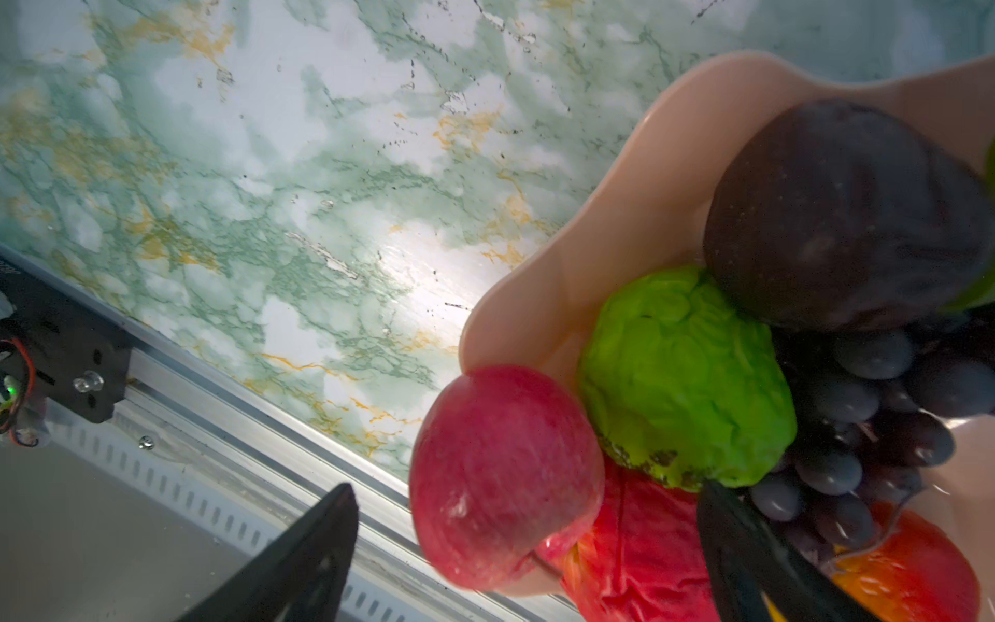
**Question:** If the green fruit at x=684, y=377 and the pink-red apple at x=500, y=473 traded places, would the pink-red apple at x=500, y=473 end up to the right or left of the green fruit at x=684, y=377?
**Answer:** right

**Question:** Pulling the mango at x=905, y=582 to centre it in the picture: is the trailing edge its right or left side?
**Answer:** right

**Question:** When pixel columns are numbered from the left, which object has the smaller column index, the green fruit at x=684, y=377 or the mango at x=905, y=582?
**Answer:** the green fruit

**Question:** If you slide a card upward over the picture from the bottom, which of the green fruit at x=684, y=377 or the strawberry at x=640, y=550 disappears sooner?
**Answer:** the strawberry

